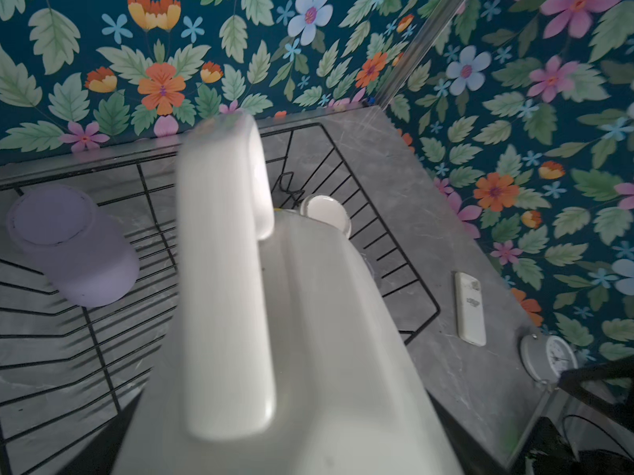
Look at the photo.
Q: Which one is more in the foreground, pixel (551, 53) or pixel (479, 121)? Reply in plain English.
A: Pixel (551, 53) is in front.
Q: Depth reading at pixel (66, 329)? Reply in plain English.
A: The camera is 0.284 m from pixel (66, 329).
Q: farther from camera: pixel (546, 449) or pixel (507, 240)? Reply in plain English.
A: My answer is pixel (507, 240).
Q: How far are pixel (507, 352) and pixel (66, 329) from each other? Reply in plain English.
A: Roughly 0.752 m in a straight line.
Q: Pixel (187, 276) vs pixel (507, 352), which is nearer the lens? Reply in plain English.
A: Pixel (187, 276) is in front.
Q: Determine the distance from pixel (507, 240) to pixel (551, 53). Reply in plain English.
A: Estimated: 0.360 m.
